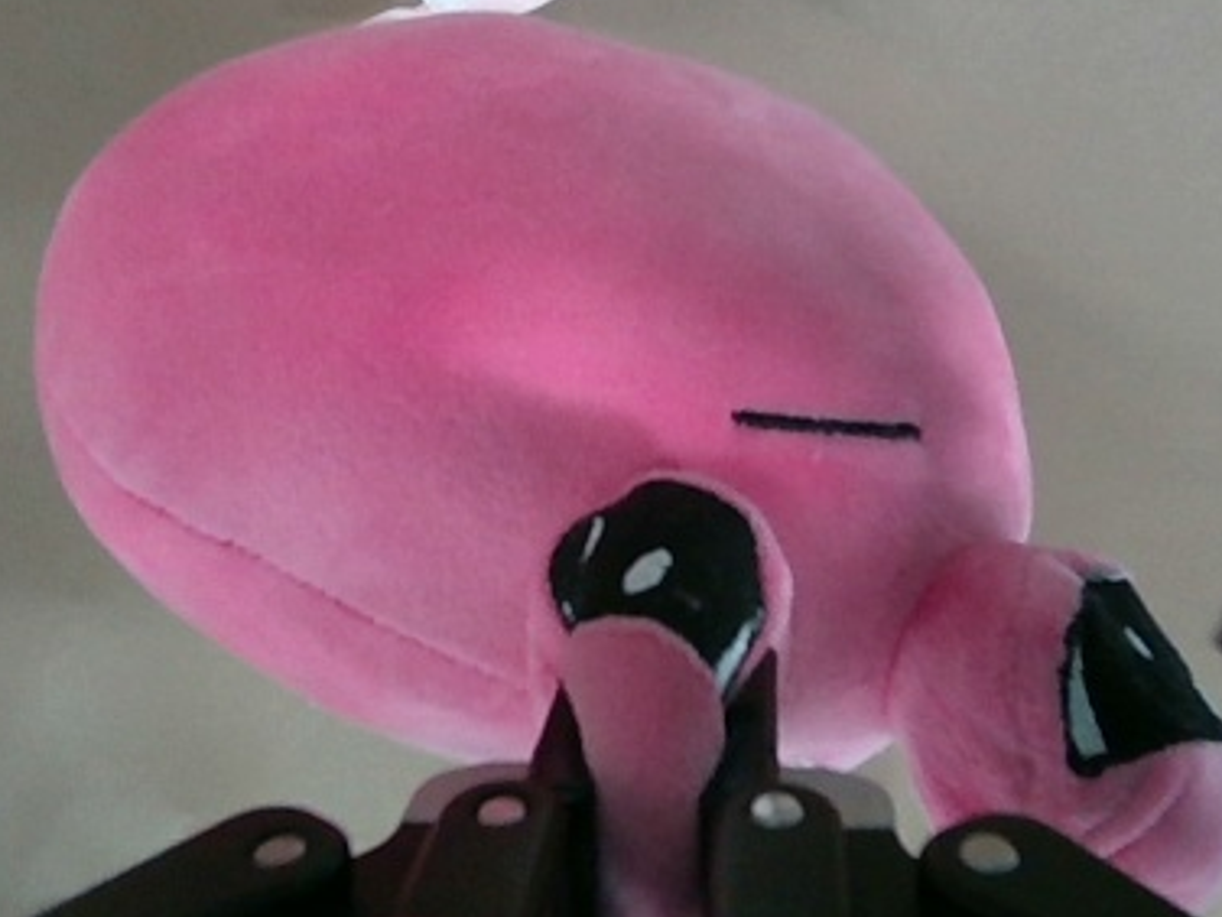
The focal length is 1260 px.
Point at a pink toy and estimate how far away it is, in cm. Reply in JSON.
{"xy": [495, 362], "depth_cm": 17.3}
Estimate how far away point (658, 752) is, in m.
0.126
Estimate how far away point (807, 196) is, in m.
0.196
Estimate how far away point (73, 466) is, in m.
0.175
